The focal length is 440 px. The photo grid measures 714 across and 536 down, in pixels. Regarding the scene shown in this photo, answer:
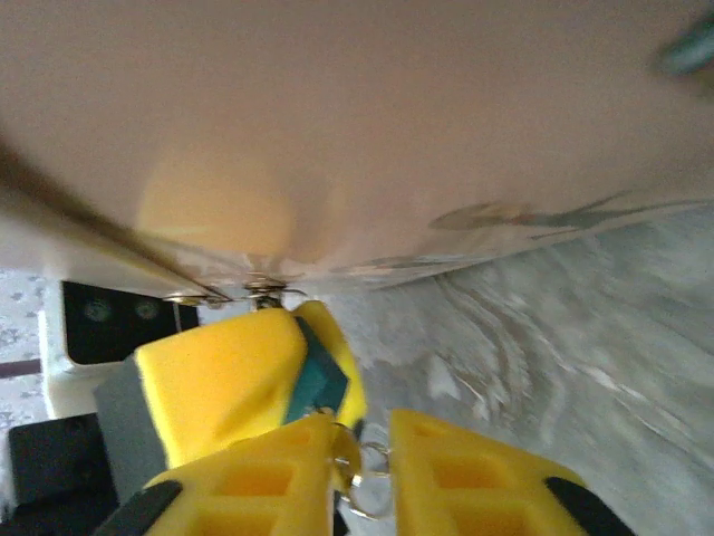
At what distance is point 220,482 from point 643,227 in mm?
98

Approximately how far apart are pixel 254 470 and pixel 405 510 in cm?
2.5

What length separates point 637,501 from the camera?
9.8 centimetres

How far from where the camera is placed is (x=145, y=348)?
0.344 feet

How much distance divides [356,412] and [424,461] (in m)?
0.06

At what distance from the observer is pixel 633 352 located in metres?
0.10

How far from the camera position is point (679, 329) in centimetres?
8.8

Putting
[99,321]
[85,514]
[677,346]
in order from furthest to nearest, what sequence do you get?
[99,321], [85,514], [677,346]

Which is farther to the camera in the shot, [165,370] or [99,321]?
[99,321]

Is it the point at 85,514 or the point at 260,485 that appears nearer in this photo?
the point at 260,485

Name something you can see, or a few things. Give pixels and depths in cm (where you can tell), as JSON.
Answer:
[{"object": "small coppery key", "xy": [348, 456]}, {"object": "dark blue-teal padlock", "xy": [321, 374], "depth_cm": 9.8}]

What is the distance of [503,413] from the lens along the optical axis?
5.53 inches

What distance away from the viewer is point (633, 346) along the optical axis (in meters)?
0.10

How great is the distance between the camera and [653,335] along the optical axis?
94 mm

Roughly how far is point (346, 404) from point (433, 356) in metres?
0.07

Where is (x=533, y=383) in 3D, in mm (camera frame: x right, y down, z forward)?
(51, 34, 127)

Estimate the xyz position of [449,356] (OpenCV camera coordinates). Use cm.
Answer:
(3.5, 3.4, 16.9)

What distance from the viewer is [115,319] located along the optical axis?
163 millimetres
